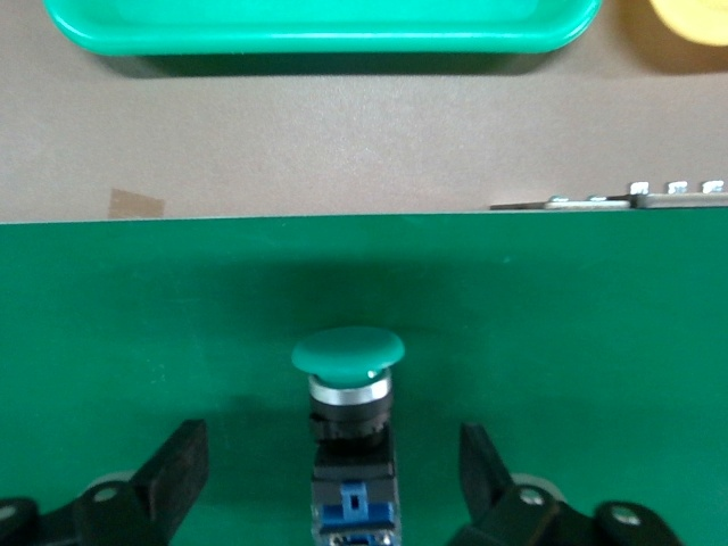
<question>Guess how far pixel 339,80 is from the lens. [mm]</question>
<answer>223</answer>
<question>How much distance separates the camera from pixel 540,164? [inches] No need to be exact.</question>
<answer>9</answer>
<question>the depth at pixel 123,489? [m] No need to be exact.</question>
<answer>0.11</answer>
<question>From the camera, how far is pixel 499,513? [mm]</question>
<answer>99</answer>
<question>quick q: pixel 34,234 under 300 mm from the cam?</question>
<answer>yes</answer>
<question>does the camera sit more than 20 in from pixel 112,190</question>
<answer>no</answer>
